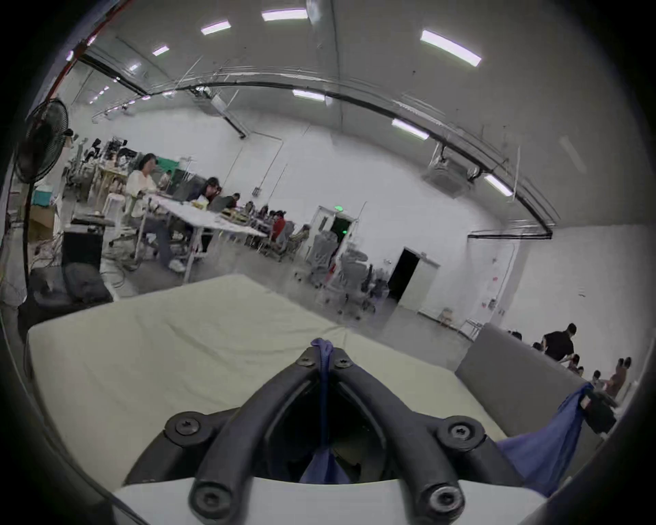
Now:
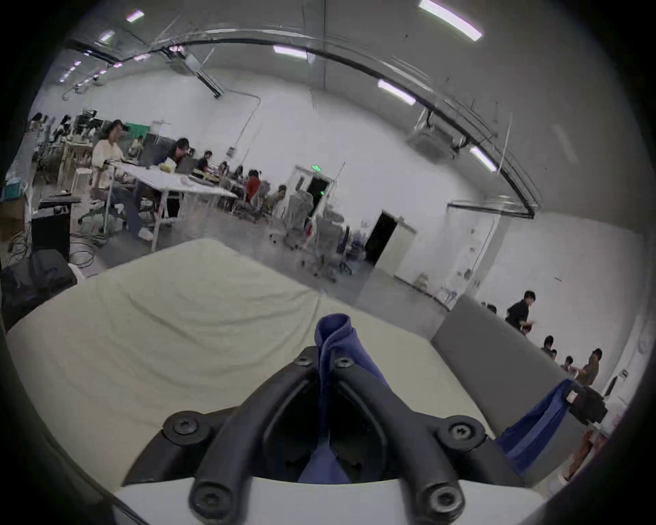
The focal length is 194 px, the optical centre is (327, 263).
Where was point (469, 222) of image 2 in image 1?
[491, 251]
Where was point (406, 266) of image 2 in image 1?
[430, 301]
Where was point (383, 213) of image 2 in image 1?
[405, 250]
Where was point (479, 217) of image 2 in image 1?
[500, 246]
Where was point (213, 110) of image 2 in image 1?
[238, 151]
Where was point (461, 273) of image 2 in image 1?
[485, 304]
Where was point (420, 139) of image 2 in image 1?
[436, 174]
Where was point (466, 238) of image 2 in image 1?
[488, 268]
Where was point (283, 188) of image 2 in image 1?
[307, 227]
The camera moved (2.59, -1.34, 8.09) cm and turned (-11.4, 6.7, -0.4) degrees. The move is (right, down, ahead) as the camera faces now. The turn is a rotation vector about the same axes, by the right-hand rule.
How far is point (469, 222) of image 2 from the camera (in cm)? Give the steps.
In image 1: (491, 251)
Lens distortion: too large to triangulate
Depth by eye ≈ 700.6 cm
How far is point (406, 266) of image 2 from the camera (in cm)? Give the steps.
In image 1: (430, 301)
Lens distortion: too large to triangulate
Depth by eye ≈ 749.4 cm
